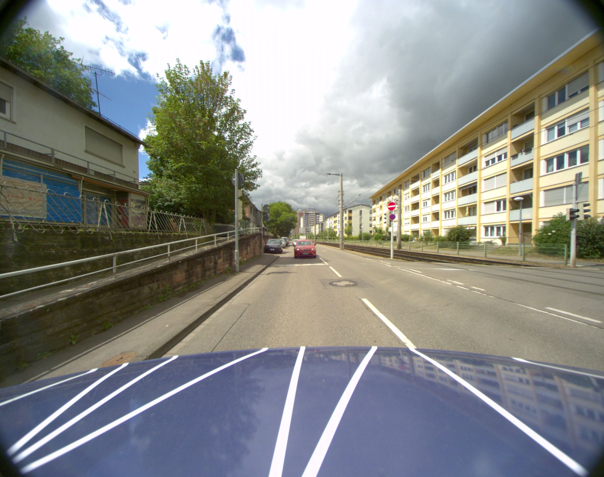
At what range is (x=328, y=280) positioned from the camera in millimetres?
8287

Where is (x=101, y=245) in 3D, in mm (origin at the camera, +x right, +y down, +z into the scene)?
(-5685, 126, 5974)

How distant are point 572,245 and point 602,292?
32.9ft

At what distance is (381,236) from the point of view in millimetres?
48564

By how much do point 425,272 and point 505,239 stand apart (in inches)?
738

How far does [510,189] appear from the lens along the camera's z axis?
815 inches

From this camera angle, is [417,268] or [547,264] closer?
[417,268]

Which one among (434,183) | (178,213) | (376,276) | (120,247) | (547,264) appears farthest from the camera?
(434,183)

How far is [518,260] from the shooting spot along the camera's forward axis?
13.4 meters

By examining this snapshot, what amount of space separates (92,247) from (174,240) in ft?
12.0

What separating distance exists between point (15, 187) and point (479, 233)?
35.5 metres

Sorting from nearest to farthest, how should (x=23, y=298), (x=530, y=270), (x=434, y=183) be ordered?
(x=23, y=298) < (x=530, y=270) < (x=434, y=183)

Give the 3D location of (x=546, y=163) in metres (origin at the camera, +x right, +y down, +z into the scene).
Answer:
(20.50, -6.49, 17.87)

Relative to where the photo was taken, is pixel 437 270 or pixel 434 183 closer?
pixel 437 270

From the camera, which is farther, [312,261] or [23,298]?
[312,261]

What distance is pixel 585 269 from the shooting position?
1001 cm

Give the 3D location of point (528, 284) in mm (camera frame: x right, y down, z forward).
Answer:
(7165, 1394, 6743)

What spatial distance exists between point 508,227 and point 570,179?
5.87 m

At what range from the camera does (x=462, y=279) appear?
308 inches

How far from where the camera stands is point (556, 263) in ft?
39.8

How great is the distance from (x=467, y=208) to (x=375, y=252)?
608 inches

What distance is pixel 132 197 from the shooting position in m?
13.8

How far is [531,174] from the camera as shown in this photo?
20.5 meters
